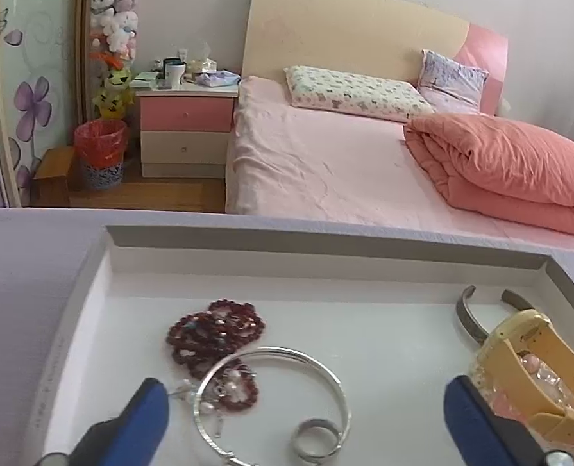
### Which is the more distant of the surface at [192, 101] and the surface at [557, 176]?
The surface at [192, 101].

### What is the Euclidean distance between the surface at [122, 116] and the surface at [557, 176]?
About 1.86 m.

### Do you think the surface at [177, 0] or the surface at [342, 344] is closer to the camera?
The surface at [342, 344].

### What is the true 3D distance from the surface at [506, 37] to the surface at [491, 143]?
About 1.49 m.

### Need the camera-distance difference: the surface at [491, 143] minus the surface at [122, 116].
About -0.78 m.

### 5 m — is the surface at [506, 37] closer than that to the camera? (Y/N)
Y.

